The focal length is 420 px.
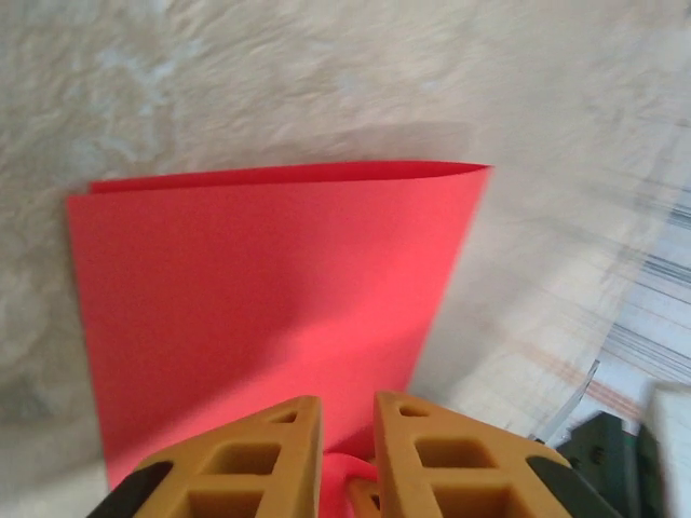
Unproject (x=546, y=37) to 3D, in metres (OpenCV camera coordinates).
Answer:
(0.063, -0.068, 0.128)

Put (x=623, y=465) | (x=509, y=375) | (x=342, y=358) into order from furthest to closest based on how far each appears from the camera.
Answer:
1. (x=509, y=375)
2. (x=623, y=465)
3. (x=342, y=358)

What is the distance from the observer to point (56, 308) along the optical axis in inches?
2.47

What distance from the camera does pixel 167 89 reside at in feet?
0.20

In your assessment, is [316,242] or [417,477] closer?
[417,477]

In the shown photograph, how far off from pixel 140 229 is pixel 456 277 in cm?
12.0

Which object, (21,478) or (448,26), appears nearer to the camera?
(21,478)

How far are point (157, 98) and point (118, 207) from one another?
17 millimetres

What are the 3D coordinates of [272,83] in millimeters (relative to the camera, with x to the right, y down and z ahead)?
(-12, -30, 72)

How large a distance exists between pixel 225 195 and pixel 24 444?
0.172 feet

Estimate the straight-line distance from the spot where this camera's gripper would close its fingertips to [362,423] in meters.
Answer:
0.05

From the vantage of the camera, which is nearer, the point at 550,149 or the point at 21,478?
the point at 21,478

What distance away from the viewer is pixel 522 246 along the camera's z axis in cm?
19.1

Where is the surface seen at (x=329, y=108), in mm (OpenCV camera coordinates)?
(-2, -29, 83)

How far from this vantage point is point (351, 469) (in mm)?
152

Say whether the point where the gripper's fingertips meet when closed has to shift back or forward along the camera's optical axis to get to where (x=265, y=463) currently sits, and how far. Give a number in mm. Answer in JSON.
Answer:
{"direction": "back", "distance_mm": 21}

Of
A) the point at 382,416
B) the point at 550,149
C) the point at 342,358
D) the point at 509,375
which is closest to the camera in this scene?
the point at 382,416

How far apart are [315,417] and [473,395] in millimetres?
185

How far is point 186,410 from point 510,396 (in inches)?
11.04

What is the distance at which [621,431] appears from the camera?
0.500ft

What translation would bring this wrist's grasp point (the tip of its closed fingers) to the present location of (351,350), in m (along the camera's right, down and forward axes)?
(0.002, -0.008, 0.023)

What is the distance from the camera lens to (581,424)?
0.541 feet

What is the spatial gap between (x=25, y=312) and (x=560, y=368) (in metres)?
0.46

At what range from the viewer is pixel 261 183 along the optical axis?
7.5cm

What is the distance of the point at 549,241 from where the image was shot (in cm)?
21.5

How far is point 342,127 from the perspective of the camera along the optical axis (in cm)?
8.7

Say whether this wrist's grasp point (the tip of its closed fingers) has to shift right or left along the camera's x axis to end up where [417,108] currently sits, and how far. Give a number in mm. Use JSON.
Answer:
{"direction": "right", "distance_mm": 17}
